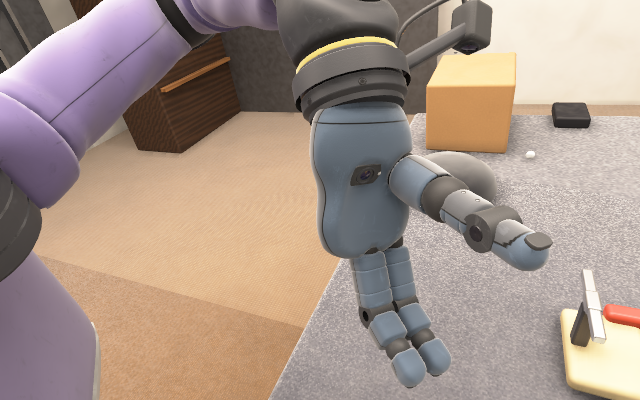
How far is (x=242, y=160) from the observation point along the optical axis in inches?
120.24

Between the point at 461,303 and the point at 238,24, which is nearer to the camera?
the point at 238,24

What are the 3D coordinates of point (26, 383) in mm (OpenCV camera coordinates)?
(-286, 179, 366)

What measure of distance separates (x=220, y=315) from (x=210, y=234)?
670 mm

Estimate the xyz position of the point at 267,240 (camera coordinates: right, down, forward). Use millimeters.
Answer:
(-300, 231, 2143)

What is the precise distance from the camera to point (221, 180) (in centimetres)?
282.2

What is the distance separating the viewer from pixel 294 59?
8.19 inches

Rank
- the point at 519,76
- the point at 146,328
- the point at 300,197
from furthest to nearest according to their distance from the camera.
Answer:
1. the point at 519,76
2. the point at 300,197
3. the point at 146,328

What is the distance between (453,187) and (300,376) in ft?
1.67

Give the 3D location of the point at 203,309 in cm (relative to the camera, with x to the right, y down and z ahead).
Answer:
(-54.9, 51.6, 176.6)

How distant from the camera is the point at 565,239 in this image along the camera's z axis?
2.455 ft

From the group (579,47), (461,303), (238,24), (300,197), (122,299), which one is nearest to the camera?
(238,24)

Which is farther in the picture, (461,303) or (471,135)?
(471,135)

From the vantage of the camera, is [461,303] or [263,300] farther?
[263,300]

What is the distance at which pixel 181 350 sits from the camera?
159.2 cm

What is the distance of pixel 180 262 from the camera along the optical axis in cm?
209.3

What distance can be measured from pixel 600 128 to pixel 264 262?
60.18 inches

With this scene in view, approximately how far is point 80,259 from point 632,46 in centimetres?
396.8

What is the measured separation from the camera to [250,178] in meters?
2.78

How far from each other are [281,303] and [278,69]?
2537 millimetres

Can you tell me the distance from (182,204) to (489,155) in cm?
212.4

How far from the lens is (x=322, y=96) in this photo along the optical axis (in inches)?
7.43

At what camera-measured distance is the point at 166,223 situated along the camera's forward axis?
2.44m
